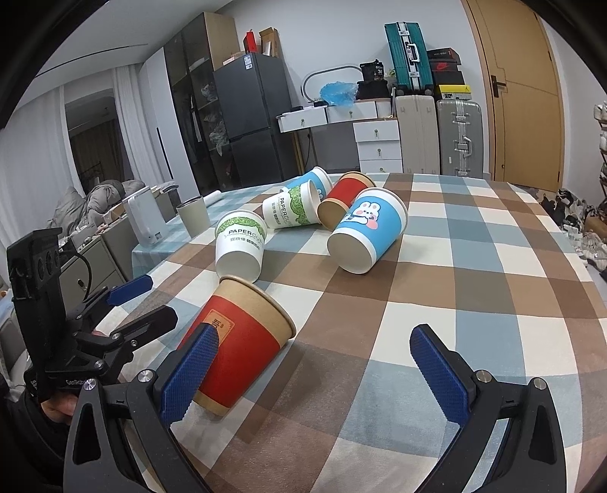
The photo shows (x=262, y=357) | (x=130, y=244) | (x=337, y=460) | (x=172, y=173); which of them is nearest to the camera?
(x=337, y=460)

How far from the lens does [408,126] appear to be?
60.11 inches

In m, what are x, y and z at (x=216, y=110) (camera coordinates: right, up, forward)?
(-1.247, 1.950, 2.348)

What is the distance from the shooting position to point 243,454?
0.111 metres

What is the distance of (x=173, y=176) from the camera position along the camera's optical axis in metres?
3.047

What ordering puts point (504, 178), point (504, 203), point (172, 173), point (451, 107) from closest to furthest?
point (504, 203) → point (451, 107) → point (504, 178) → point (172, 173)

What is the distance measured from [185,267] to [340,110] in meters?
1.872

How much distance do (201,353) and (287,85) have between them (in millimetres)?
3006

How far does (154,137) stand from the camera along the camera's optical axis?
8.615 ft

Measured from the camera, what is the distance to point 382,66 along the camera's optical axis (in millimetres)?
1359

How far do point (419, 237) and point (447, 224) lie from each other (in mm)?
65

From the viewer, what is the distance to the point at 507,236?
25.3 cm

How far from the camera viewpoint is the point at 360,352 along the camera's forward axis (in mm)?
171

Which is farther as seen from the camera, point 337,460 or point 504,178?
point 504,178

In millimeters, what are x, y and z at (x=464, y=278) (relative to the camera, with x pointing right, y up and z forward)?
(160, -18, 209)

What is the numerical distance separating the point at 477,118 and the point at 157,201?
2.361 m

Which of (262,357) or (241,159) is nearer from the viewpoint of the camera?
(262,357)

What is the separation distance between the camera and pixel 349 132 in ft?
7.406

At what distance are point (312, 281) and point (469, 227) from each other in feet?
0.817

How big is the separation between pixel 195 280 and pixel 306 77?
2.762 meters

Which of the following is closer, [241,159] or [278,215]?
[278,215]

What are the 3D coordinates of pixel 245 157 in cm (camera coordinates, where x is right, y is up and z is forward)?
(-76.7, 118.1, 236.6)

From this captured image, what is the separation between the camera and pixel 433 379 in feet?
0.256
